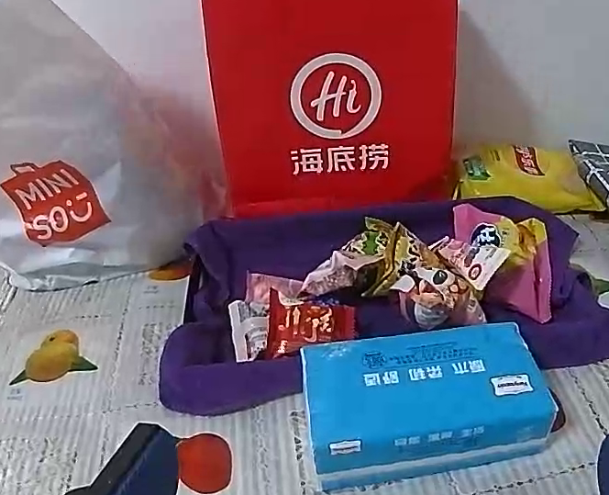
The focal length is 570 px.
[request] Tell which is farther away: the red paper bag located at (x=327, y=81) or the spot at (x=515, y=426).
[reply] the red paper bag located at (x=327, y=81)
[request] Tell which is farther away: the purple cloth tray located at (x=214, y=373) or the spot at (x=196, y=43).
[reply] the spot at (x=196, y=43)
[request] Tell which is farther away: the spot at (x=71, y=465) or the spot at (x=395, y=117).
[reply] the spot at (x=395, y=117)
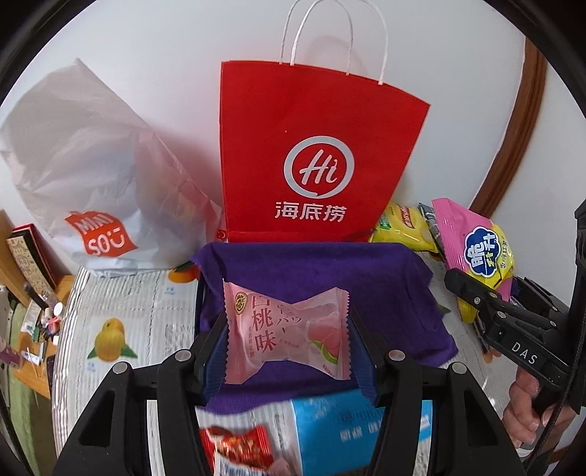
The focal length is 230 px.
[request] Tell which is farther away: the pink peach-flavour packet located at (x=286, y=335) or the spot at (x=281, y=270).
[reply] the spot at (x=281, y=270)
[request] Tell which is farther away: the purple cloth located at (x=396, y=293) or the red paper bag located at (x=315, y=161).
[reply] the purple cloth
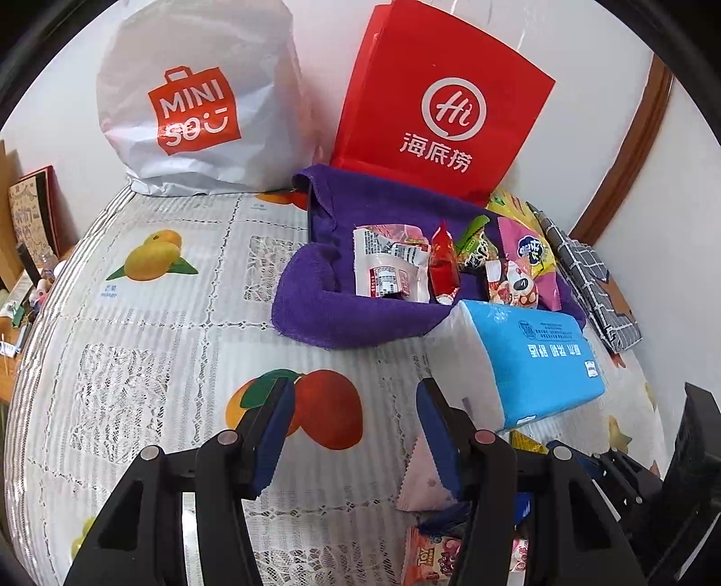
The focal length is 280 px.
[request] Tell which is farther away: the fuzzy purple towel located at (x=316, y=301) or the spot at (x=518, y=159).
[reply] the spot at (x=518, y=159)
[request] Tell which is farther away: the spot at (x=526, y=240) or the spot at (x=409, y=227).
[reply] the spot at (x=526, y=240)
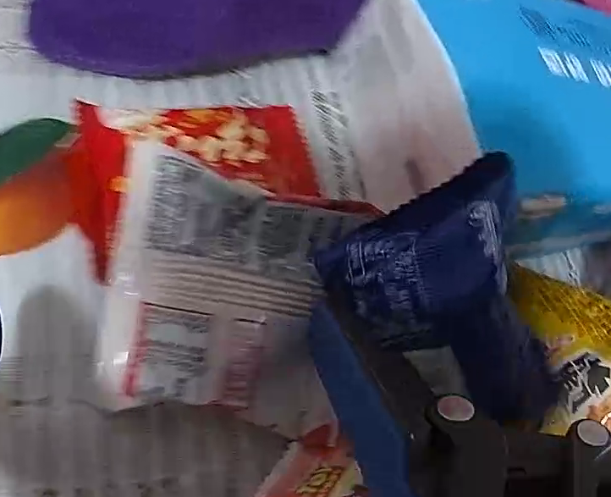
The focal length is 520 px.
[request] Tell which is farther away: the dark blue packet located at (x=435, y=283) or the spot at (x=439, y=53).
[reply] the spot at (x=439, y=53)
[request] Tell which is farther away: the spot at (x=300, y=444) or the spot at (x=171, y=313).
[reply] the spot at (x=300, y=444)
